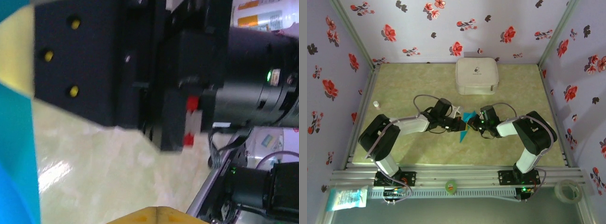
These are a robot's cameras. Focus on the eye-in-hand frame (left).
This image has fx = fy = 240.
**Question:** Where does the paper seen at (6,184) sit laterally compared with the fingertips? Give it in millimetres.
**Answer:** Left by 82 mm

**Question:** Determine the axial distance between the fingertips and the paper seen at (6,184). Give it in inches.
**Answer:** Roughly 1.0 in

